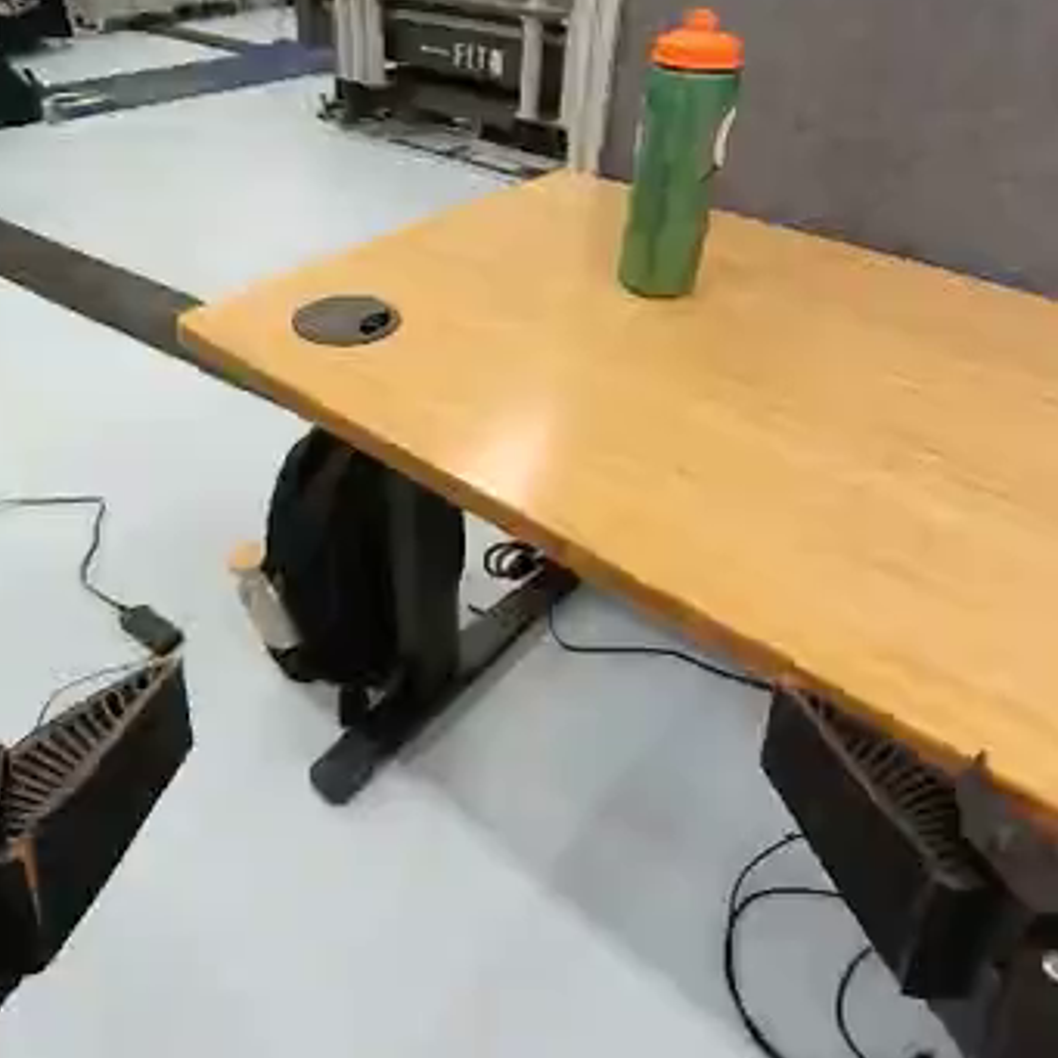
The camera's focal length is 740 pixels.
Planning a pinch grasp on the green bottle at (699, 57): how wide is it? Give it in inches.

2.8 in

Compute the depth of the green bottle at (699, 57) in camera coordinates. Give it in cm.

56.6 cm

